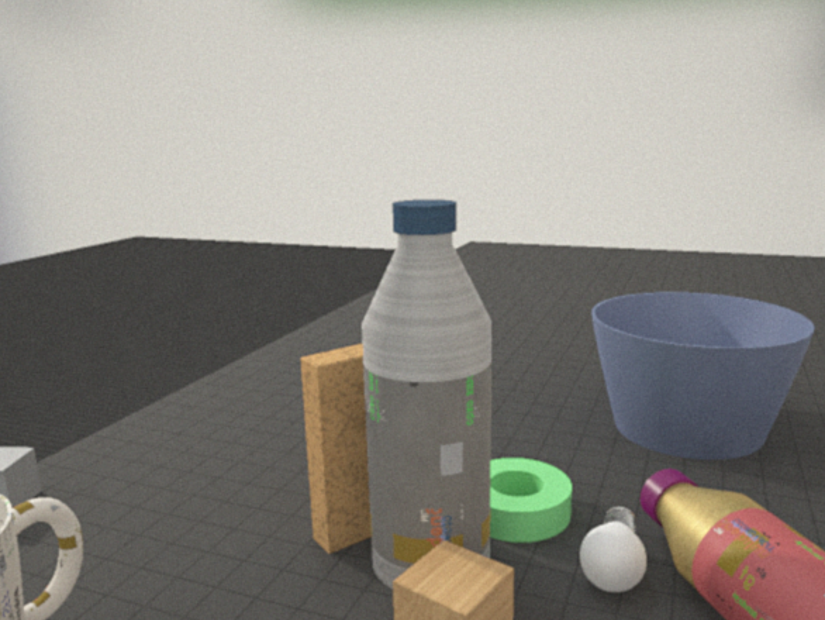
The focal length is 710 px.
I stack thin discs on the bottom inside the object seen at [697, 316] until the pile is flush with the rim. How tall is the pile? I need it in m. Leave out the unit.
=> 0.08
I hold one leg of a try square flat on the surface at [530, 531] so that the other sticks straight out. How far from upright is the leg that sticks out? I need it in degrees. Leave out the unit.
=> 90
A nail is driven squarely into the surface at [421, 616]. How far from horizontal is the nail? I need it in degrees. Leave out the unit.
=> 0
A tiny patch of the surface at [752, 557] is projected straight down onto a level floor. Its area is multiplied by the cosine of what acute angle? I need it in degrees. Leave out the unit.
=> 39
